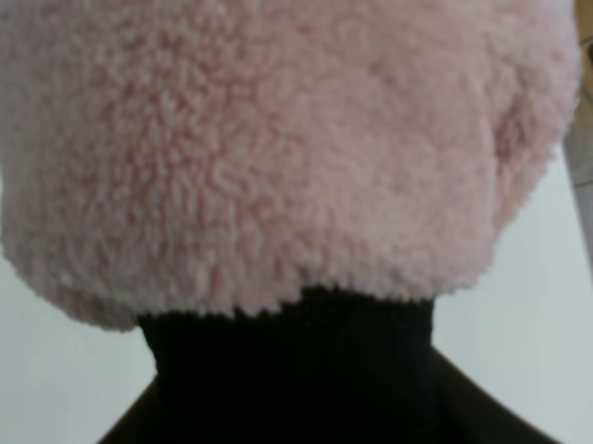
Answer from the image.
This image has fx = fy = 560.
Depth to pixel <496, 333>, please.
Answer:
around 39.5 centimeters
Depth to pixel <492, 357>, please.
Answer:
around 39.1 centimeters
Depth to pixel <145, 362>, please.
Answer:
around 30.7 centimeters
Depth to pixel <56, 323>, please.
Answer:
around 28.5 centimeters
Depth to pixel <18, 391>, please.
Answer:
around 27.3 centimeters
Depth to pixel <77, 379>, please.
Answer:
around 28.8 centimeters
